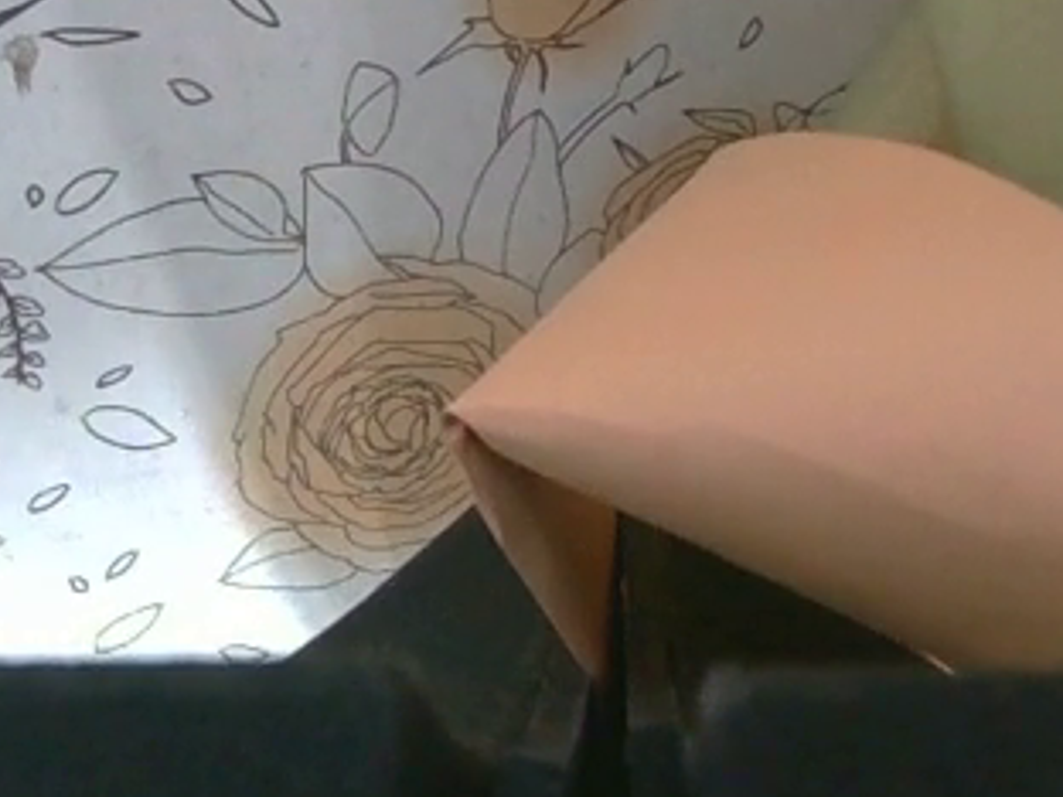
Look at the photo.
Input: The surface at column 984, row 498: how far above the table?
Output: about 0.074 meters
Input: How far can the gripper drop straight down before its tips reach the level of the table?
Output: about 0.023 meters
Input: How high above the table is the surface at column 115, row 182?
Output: about 0.000 meters
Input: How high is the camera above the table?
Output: about 0.136 meters
